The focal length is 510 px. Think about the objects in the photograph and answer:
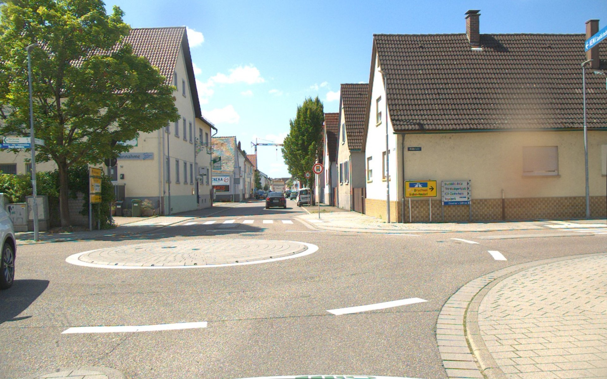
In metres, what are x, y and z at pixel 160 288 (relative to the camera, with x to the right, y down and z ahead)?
(-2.32, 1.53, 8.01)

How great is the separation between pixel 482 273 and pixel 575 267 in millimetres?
1691

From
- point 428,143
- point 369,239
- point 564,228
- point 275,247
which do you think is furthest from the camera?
point 428,143

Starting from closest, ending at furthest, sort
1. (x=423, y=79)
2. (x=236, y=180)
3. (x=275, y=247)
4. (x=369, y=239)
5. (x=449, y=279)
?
1. (x=449, y=279)
2. (x=275, y=247)
3. (x=369, y=239)
4. (x=423, y=79)
5. (x=236, y=180)

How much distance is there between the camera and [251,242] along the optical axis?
13732 millimetres

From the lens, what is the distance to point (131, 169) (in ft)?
113

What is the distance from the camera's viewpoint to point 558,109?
76.0 feet

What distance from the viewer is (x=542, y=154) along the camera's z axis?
74.5 feet

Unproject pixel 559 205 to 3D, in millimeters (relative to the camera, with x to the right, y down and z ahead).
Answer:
(11070, 793, 22557)

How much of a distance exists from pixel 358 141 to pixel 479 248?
24.1 metres

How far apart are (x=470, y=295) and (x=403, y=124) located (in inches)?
604

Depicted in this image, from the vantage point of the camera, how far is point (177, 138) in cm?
3877

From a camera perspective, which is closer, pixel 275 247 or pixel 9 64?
pixel 275 247

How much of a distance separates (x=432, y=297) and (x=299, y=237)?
9238mm

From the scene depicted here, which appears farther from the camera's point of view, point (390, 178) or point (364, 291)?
point (390, 178)

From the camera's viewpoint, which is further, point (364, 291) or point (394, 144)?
point (394, 144)

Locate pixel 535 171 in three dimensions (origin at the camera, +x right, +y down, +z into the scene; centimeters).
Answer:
(1010, -62, 2272)

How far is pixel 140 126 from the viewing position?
848 inches

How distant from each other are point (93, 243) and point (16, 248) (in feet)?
25.2

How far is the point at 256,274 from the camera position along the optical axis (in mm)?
9072

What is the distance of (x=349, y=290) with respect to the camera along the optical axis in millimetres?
7729

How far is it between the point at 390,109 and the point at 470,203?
206 inches

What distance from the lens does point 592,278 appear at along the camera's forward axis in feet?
26.3
